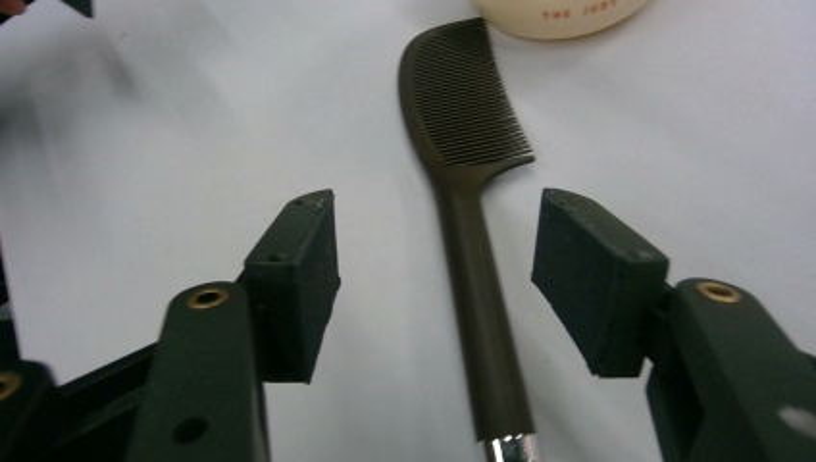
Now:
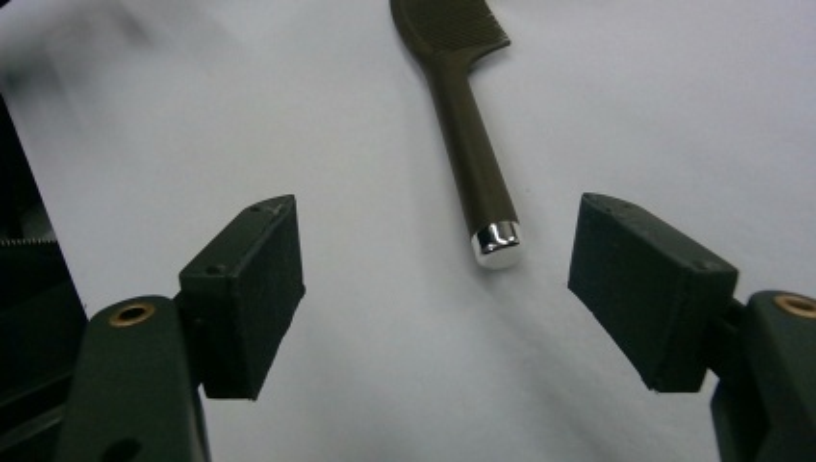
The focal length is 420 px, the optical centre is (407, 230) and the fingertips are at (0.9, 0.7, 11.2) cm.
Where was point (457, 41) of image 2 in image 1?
[471, 150]
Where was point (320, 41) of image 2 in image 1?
[318, 121]
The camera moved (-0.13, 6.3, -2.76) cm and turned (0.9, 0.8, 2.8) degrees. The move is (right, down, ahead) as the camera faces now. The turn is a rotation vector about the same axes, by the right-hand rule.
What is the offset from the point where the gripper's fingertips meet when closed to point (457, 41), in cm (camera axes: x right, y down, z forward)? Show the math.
Match in image 1: (471, 150)
Lens distortion: small
Without the rotation = (471, 150) rotated by (-0.9, -0.8, -2.8) degrees = (461, 154)
Shift in y = 154 - 41 = 113 px
Pixels from centre = 154 - 230 = -76 px
Depth = (focal length · move down - pixels from centre · move ahead) / shift = (420 · 6.3 - (-76) · (-2.76)) / 113 = (2646 - 209.76) / 113 = 2436.24 / 113 = 21.6 cm
Right of the camera = (x - centre x) · depth / focal length = (457 - 407) · 21.6 / 420 = 2.6 cm
Down from the camera = (y - centre y) · depth / focal length = (41 - 230) · 21.6 / 420 = -9.7 cm
From the fingertips = (right, down, depth) - fingertips = (2.6, -9.7, 21.6) - (0.9, 0.7, 11.2) = (1.7, -10.4, 10.4) cm
Would closing now pinch that exact spot? no
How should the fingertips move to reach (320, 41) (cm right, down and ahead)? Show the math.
Match in image 1: (318, 121)
Lens distortion: small
Without the rotation = (318, 121) rotated by (-0.9, -0.8, -2.8) degrees = (307, 132)
Shift in y = 132 - 41 = 91 px
Pixels from centre = 132 - 230 = -98 px
Depth = (focal length · move down - pixels from centre · move ahead) / shift = (420 · 6.3 - (-98) · (-2.76)) / 91 = (2646 - 270.48) / 91 = 2375.52 / 91 = 26.1 cm
Right of the camera = (x - centre x) · depth / focal length = (320 - 407) · 26.1 / 420 = -5.4 cm
Down from the camera = (y - centre y) · depth / focal length = (41 - 230) · 26.1 / 420 = -11.7 cm
From the fingertips = (right, down, depth) - fingertips = (-5.4, -11.7, 26.1) - (0.9, 0.7, 11.2) = (-6.3, -12.4, 14.9) cm
Would closing now pinch that exact spot? no
